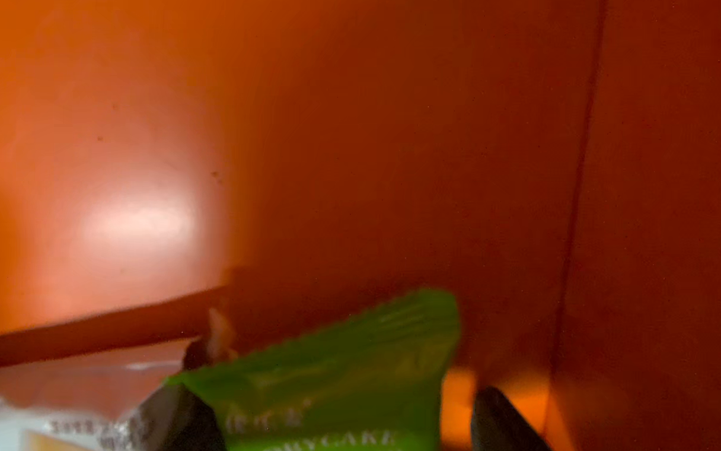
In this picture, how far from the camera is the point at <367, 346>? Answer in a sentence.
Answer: The camera sees the point at <367, 346> at a depth of 3.1in.
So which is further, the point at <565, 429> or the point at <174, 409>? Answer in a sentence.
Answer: Of the point at <565, 429> and the point at <174, 409>, the one sitting further away is the point at <565, 429>.
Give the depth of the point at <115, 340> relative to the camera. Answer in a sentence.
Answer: The estimated depth of the point at <115, 340> from the camera is 3.4in.
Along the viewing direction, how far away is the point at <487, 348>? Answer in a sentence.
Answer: The point at <487, 348> appears at a camera distance of 3.8in.
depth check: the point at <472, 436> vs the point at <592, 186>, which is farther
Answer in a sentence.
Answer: Measured from the camera, the farther of the point at <472, 436> and the point at <592, 186> is the point at <472, 436>.
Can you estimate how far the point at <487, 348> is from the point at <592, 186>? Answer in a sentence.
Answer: The point at <592, 186> and the point at <487, 348> are 1.7in apart.
